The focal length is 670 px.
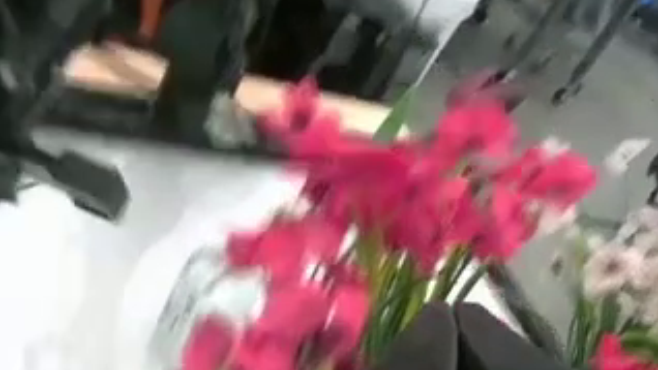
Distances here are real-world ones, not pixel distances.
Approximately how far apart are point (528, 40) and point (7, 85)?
4.072 meters

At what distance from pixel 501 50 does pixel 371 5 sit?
80.91 inches

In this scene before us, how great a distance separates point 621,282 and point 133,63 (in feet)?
2.118

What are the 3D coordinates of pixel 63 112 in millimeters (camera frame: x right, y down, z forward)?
(-259, -70, 683)

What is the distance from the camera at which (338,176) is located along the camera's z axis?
207 millimetres

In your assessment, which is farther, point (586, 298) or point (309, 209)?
point (586, 298)

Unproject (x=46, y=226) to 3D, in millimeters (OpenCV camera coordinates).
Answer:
(-237, 36, 585)

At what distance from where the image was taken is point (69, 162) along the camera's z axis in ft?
1.158

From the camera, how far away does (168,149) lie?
0.741 meters

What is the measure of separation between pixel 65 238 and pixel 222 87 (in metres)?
0.262

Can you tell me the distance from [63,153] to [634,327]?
1.095ft

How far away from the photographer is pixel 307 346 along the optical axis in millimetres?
165

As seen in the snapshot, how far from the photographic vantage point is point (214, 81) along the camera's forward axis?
72.5 cm

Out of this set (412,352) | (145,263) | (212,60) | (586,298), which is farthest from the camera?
(212,60)

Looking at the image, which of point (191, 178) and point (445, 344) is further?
point (191, 178)

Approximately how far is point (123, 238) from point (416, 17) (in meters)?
2.262

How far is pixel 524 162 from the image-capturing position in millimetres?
314

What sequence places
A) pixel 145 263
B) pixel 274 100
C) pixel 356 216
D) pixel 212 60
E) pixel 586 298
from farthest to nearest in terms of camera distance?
pixel 274 100, pixel 212 60, pixel 145 263, pixel 586 298, pixel 356 216

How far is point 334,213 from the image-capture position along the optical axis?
8.13 inches

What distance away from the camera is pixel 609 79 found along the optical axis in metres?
4.869

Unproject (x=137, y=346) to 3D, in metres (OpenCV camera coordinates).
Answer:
(-0.147, 0.126, 0.529)

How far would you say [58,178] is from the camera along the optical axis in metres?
0.350

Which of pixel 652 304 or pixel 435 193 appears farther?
pixel 652 304
